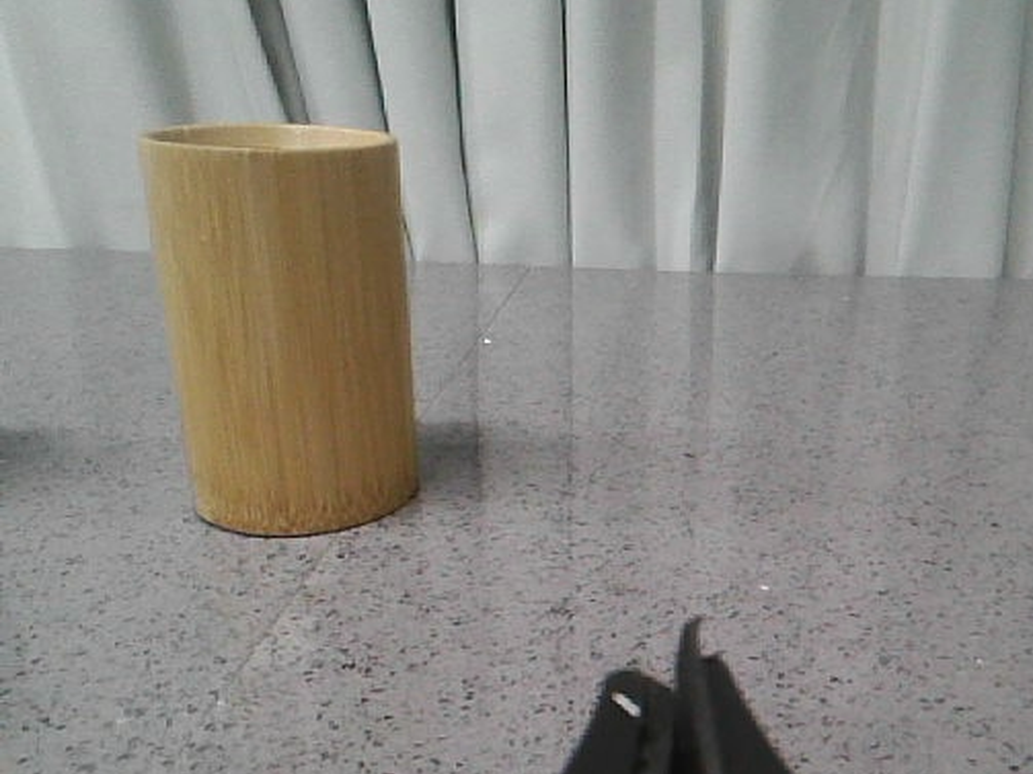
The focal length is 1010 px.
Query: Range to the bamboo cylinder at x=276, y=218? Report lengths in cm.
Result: Roughly 31.2 centimeters from the viewpoint.
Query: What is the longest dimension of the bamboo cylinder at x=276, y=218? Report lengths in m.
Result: 0.149 meters.
